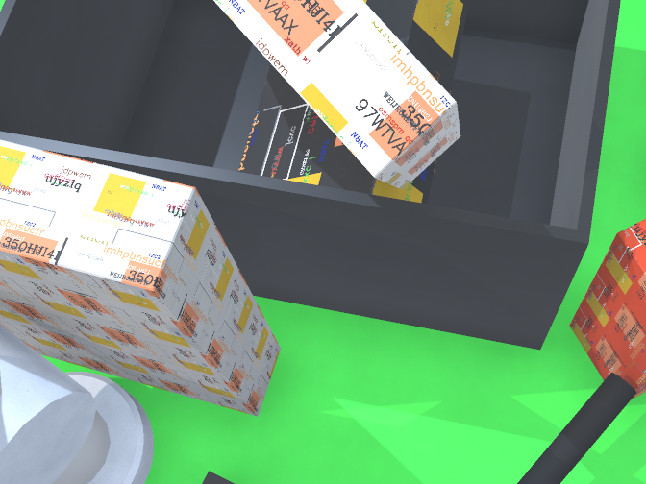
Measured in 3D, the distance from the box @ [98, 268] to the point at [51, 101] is 280 millimetres.
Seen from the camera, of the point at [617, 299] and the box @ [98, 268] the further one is the point at [617, 299].
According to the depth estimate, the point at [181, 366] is 593 millimetres from the camera.
